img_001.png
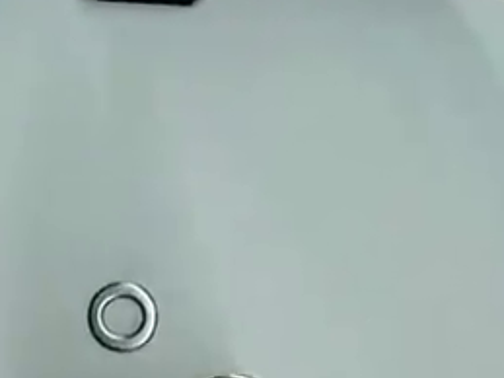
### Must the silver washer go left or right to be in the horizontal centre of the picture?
Right

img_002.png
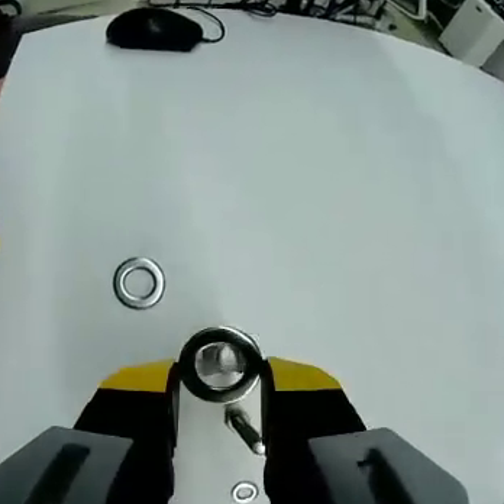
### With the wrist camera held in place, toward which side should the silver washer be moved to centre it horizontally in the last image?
Right

